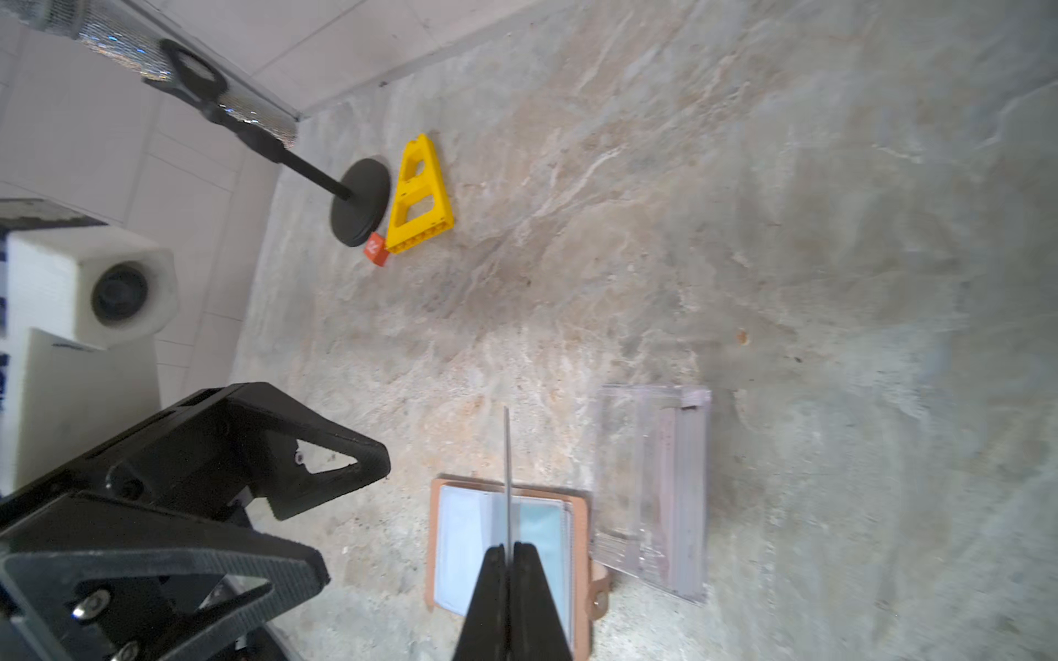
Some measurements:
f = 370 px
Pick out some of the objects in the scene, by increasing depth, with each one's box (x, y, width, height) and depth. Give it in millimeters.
1. brown framed white box: [424, 477, 186, 184], 276 mm
2. yellow plastic triangle: [386, 134, 69, 120], 446 mm
3. small red cube: [364, 232, 26, 35], 471 mm
4. black stand: [144, 40, 247, 207], 507 mm

